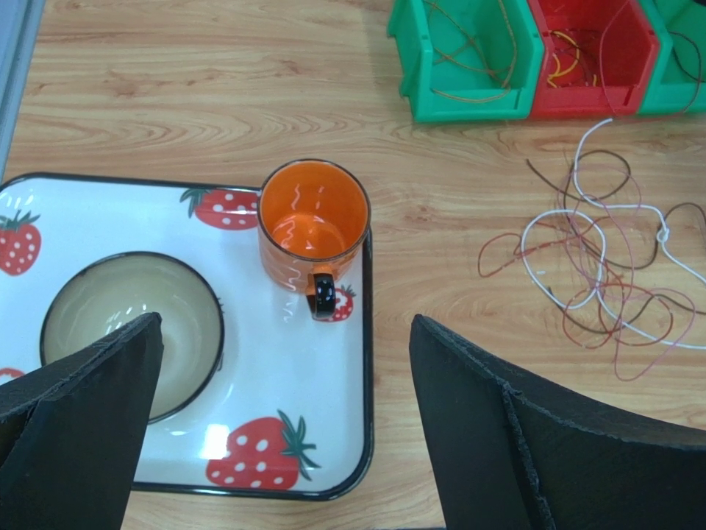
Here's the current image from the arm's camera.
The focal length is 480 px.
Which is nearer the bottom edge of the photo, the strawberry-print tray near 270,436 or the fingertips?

The strawberry-print tray near 270,436

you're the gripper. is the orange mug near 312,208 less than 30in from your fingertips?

Yes

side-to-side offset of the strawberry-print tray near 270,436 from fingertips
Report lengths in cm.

Left by 1.4cm

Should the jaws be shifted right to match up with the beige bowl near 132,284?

No

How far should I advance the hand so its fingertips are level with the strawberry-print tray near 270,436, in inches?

2.4in

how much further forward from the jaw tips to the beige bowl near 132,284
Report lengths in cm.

14.6cm

